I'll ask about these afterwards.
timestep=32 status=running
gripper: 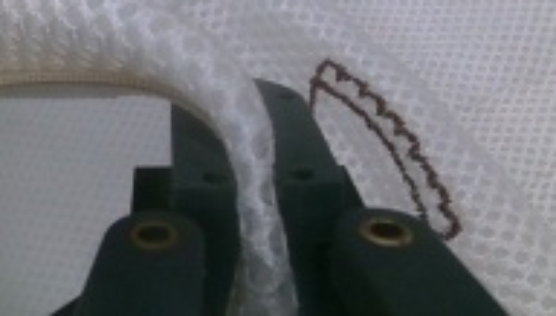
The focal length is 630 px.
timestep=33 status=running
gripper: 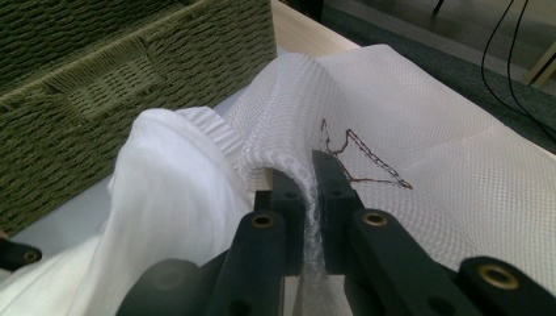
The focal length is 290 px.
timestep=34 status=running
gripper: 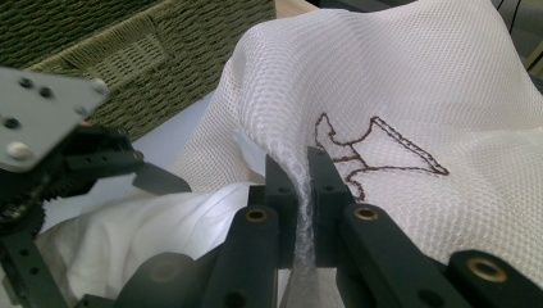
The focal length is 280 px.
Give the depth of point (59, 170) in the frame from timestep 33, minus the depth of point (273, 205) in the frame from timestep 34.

19.9 cm

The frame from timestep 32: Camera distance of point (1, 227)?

About 20.4 cm

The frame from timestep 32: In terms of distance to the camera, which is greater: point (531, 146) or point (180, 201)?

Point (531, 146)

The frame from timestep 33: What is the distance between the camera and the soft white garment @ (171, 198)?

About 16.8 cm

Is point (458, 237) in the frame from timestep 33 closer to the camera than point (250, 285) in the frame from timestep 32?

No

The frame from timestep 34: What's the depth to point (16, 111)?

About 10.3 cm

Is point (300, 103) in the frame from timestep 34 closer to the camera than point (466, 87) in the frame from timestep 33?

Yes

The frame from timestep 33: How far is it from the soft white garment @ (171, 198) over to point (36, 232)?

About 22.1 cm

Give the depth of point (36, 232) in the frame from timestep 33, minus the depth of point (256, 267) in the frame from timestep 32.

19.8 cm

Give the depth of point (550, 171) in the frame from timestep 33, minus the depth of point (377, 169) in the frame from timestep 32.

10.7 cm

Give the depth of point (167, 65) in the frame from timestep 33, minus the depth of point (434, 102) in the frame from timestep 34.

7.5 cm

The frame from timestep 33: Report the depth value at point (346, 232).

About 8.0 cm

